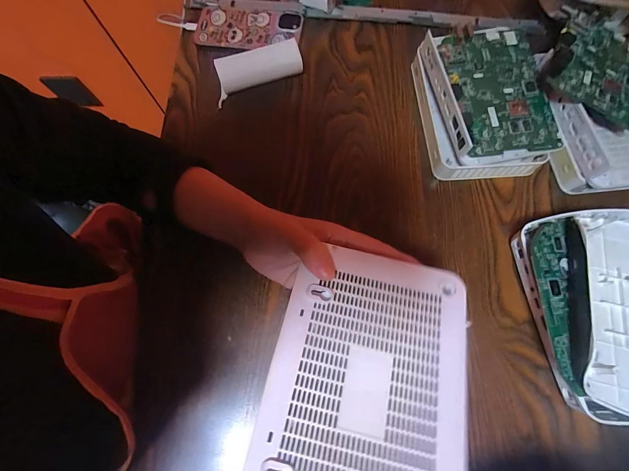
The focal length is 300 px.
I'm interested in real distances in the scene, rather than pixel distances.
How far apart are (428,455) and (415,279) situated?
0.102 metres

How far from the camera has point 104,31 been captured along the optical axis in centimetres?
58.0

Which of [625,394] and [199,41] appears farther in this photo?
[199,41]

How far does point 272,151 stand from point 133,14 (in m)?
0.475

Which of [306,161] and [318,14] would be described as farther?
[318,14]

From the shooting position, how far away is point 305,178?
348mm

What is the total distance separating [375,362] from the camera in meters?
0.186

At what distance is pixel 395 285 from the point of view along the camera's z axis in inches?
8.23

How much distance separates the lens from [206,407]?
0.916 ft

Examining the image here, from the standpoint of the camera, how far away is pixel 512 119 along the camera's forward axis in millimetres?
317

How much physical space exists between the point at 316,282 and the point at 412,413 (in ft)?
0.314

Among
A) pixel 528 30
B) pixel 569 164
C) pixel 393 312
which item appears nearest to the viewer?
pixel 393 312

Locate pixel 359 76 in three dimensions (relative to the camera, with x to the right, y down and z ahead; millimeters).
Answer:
(56, -197, 372)

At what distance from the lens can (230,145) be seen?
358mm

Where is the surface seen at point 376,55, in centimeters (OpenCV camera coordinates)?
(7.9, -22.8, 37.8)

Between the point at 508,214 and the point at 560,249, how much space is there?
0.206 ft

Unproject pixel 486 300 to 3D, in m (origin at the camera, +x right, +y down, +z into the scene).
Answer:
(0.173, 0.065, 0.302)

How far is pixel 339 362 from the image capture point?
18.6cm

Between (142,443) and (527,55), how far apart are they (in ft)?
1.807

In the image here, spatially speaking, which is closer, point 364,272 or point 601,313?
point 364,272

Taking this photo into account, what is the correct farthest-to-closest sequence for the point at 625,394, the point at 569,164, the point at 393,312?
the point at 569,164
the point at 625,394
the point at 393,312

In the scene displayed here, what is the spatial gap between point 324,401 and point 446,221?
9.07 inches

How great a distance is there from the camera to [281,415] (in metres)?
0.171
